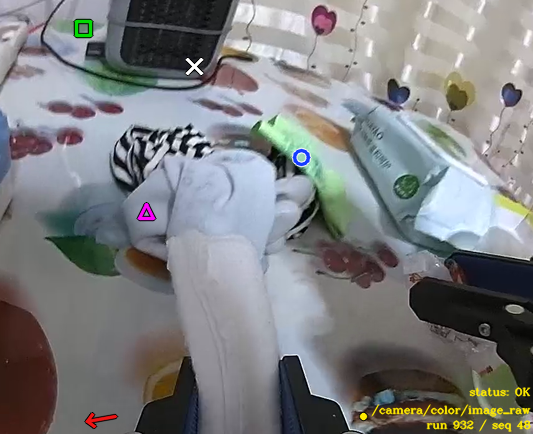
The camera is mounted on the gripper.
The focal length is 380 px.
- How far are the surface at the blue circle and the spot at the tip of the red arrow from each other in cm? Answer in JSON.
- {"estimate_cm": 18.5}
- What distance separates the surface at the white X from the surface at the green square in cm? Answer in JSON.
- {"estimate_cm": 21.9}
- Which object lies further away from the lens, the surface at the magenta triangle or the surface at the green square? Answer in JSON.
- {"estimate": "surface at the green square"}
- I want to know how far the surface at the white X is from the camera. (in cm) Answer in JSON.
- {"estimate_cm": 36.7}
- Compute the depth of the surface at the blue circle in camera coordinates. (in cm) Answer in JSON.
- {"estimate_cm": 23.5}
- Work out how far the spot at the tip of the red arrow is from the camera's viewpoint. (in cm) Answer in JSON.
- {"estimate_cm": 12.2}
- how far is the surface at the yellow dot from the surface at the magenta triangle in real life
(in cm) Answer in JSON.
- {"estimate_cm": 14.8}
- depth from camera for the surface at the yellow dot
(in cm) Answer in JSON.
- {"estimate_cm": 16.7}
